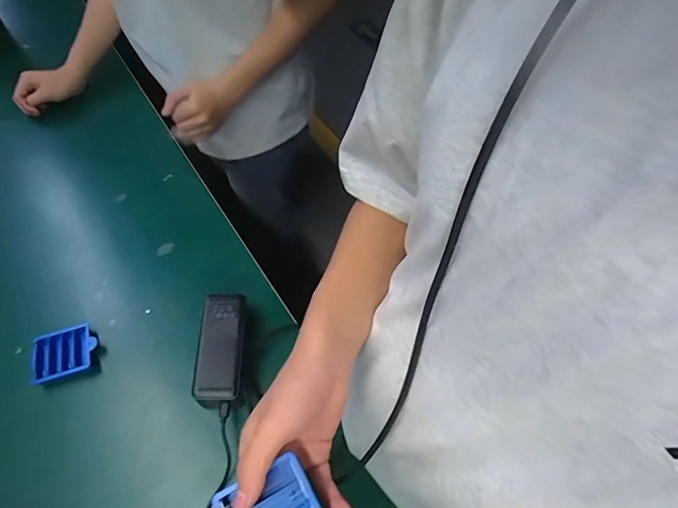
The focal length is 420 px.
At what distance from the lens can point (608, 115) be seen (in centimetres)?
17.9

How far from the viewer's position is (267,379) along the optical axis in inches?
20.71

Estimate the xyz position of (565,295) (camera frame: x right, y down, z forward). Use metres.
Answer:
(0.099, 0.019, 0.200)

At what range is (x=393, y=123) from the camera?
34.7 cm

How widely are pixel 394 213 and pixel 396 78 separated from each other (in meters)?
0.130

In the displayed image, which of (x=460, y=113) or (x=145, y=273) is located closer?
(x=460, y=113)

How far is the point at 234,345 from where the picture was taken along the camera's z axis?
490 millimetres

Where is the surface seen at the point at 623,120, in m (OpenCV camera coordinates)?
(0.107, -0.051, 0.174)

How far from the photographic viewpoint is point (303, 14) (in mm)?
594

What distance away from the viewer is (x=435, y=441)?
0.303m

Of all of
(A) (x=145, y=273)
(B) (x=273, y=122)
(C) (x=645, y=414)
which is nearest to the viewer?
(C) (x=645, y=414)

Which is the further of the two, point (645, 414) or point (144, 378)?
point (144, 378)

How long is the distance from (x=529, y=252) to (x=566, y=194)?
0.034 metres

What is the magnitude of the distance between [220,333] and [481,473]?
0.322 m

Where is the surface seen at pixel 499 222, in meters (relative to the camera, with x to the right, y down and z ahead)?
(0.083, -0.016, 0.233)

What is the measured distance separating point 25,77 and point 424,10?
2.352 ft

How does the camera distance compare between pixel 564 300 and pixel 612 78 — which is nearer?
pixel 612 78

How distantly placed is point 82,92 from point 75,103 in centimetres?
2.6

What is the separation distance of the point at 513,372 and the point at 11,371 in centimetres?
57.4

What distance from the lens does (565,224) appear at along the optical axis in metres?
0.196

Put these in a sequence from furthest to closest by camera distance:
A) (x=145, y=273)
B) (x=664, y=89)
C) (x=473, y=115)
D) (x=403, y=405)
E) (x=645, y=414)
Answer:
(x=145, y=273)
(x=403, y=405)
(x=473, y=115)
(x=645, y=414)
(x=664, y=89)

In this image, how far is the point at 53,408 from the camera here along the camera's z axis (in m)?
0.480

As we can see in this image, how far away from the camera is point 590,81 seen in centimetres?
18.5
